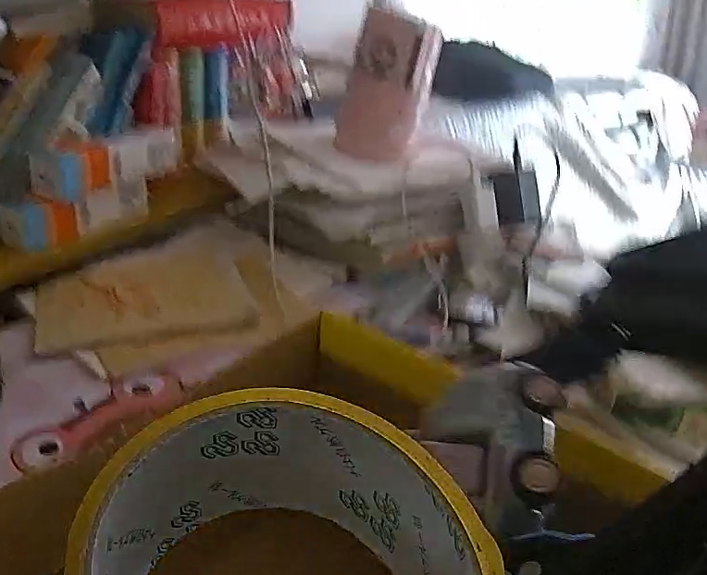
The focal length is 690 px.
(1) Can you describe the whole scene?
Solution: A cluttered surface holds piles of paper, books, small boxes and cables, with bright light coming from the back. In front is an open cardboard box with yellow edges, with a large roll of tape and a grey object with round brown parts at it. Dark shapes come in from the right, and much of the picture is blurry.
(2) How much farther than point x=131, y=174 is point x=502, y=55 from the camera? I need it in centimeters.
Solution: 73.0 cm
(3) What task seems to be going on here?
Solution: Possibly putting items in a box or taking them out
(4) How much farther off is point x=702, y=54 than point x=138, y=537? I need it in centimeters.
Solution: 302.0 cm
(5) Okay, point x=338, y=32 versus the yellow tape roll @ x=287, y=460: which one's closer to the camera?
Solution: the yellow tape roll @ x=287, y=460
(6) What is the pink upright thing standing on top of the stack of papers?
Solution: A pink box-shaped object
